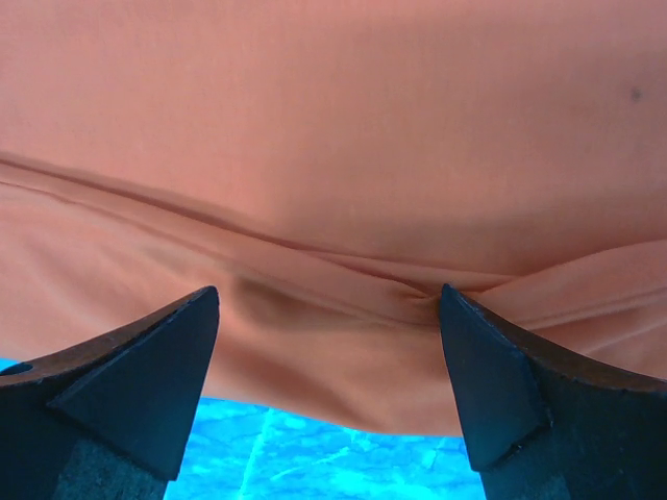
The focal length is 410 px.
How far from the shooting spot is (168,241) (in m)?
0.160

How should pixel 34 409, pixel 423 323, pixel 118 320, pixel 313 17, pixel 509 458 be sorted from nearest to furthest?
pixel 34 409, pixel 509 458, pixel 313 17, pixel 423 323, pixel 118 320

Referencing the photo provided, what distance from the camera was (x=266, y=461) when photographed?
195mm

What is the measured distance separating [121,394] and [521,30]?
144 mm

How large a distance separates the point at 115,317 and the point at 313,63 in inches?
5.41

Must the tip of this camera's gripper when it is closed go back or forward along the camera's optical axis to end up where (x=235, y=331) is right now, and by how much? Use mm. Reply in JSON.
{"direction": "forward", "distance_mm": 21}

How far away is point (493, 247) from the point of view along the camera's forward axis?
0.144 meters

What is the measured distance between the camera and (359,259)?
153mm

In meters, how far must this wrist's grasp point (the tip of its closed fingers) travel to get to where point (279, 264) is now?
0.023

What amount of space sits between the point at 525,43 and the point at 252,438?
7.60 inches

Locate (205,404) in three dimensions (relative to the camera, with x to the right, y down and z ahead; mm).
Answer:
(-63, 73, 189)

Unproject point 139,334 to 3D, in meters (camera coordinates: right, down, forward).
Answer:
(-0.049, 0.021, 0.098)

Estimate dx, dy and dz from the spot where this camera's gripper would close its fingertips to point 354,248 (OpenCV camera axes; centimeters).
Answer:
(1.0, -1.8, 0.3)

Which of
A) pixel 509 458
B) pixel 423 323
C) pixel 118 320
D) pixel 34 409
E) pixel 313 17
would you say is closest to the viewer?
pixel 34 409

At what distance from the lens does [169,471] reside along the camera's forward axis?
10.9 cm

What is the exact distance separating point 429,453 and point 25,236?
0.656ft

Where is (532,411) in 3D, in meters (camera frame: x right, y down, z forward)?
(0.036, 0.031, 0.077)

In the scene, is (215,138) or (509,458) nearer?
(509,458)

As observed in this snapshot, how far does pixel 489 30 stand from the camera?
12.3cm

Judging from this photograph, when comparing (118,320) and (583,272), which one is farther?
(118,320)

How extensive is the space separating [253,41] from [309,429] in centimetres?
15.9

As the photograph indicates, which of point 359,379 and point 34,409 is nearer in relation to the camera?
point 34,409

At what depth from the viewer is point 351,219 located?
149 mm

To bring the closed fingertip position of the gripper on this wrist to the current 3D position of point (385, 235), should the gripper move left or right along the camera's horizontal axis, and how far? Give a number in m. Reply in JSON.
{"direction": "right", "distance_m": 0.021}

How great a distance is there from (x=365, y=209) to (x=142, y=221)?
3.51 inches

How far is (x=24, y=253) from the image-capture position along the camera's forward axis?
179mm

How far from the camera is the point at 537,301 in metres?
0.140
